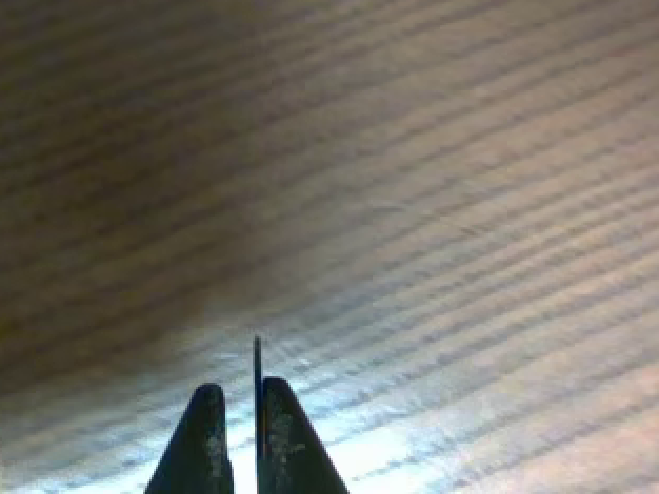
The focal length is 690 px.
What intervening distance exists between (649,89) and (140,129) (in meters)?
0.095

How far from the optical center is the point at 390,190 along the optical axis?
0.405 ft

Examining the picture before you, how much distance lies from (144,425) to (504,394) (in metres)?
0.066

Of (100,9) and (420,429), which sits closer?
(100,9)

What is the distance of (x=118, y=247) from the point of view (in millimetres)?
111

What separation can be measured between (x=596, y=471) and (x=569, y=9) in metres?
0.088

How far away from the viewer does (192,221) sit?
11.4 centimetres

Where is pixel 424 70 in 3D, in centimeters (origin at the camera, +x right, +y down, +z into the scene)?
(1.6, -3.1, 12.3)

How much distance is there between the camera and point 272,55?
114 millimetres

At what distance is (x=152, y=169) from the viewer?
11.1cm

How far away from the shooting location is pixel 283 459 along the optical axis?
0.077 metres

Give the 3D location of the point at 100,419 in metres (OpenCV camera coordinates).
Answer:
(-0.039, 0.029, 0.114)

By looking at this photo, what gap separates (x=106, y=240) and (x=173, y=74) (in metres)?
0.030

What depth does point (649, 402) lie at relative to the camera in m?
0.144

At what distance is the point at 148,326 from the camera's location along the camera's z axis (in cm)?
11.4

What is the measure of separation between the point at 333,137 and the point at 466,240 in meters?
0.031

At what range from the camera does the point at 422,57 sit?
0.122 m

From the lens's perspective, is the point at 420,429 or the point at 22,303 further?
the point at 420,429

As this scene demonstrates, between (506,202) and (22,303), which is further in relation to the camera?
(506,202)

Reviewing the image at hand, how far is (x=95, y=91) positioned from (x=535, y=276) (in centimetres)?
8.6

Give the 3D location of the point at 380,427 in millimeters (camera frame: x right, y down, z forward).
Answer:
(9, 32, 129)
